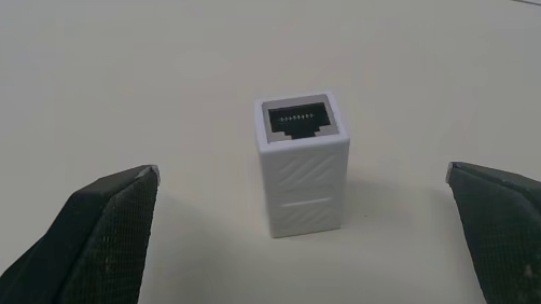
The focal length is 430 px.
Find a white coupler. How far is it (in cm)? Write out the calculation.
Location: (303, 188)
Edge pixels: (261, 170), (347, 157)
Span in pixels = sqrt((347 - 261)^2 + (170 - 157)^2) = 87 px
Real span ≈ 2.0 cm
Distance = focal length * real span / span in pixels = 430 * 2.0 / 87 = 9.9 cm
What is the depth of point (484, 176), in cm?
8.5
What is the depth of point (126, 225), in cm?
7.8
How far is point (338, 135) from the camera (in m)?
0.10
